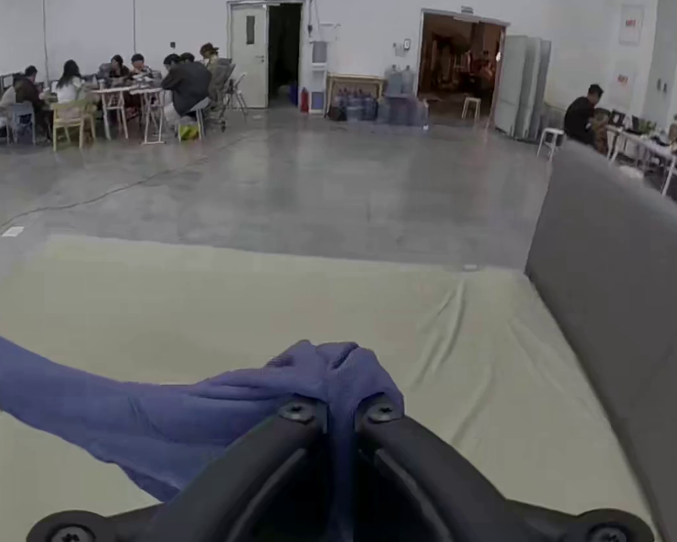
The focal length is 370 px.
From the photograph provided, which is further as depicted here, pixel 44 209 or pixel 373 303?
pixel 44 209

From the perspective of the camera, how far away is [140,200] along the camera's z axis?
2823 mm

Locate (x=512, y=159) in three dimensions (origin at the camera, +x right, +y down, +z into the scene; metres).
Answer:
(2.421, -1.506, 4.617)

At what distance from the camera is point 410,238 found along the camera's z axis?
8.344ft

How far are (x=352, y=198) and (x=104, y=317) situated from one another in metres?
2.397

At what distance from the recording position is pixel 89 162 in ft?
12.049

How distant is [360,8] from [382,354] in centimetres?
627.8

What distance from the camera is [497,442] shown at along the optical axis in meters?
0.728

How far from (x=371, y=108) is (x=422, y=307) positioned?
5.323 meters

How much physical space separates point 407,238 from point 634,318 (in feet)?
6.306

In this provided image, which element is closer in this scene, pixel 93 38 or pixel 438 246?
pixel 438 246

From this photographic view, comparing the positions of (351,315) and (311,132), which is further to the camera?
(311,132)

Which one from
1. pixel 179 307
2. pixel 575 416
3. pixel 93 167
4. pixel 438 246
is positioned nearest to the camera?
pixel 575 416

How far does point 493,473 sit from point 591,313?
1.557 feet

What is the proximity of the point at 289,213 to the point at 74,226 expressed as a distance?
1.724 meters

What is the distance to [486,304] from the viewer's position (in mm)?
1134

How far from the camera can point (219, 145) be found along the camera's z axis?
168.40 inches

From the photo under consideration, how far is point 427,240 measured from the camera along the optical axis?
8.335 feet

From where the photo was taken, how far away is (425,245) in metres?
2.485

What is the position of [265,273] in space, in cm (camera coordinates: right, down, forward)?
(-24.4, 1.2, 122.7)

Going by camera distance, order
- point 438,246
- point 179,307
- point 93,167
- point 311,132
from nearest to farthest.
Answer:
point 179,307, point 438,246, point 93,167, point 311,132

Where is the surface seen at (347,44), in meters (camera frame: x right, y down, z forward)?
(0.162, -3.857, 5.555)

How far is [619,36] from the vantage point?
4.729m
